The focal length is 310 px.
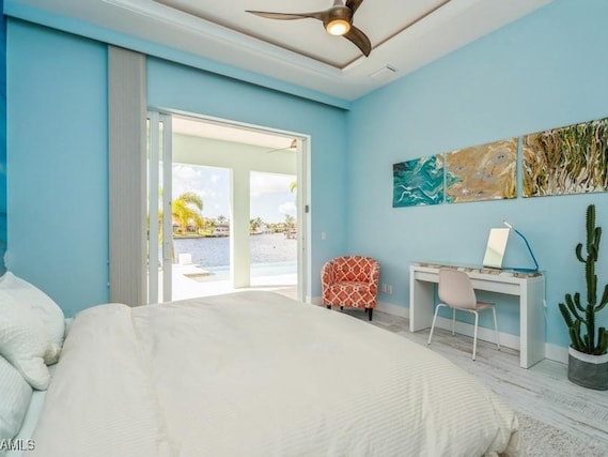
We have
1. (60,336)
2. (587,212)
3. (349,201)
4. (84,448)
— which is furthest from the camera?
(349,201)

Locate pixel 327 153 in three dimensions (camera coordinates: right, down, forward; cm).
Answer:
(35, -111, 455)

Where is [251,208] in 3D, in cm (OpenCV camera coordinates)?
(-104, -40, 609)

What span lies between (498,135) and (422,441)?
2990 millimetres

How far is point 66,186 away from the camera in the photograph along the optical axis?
110 inches

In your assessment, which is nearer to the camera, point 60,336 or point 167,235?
point 60,336

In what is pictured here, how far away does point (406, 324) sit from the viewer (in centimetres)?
359

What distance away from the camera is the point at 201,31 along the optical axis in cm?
294

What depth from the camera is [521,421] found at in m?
1.81

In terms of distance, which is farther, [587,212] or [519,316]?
[519,316]

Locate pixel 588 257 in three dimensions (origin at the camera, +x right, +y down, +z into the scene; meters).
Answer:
(2.04, 0.21, 2.21)

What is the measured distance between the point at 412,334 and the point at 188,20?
12.5 feet

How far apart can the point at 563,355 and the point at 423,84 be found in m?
3.07

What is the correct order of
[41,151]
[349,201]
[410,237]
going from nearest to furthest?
[41,151], [410,237], [349,201]

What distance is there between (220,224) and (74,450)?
6.36 metres

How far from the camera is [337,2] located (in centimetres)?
215

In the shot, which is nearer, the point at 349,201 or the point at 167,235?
the point at 167,235

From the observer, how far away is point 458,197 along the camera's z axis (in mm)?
3308

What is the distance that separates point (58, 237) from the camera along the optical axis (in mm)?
2758

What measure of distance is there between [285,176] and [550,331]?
517 centimetres

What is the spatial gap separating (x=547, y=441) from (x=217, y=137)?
559 centimetres

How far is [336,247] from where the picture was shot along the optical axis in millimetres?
4626

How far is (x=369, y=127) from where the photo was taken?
438 centimetres
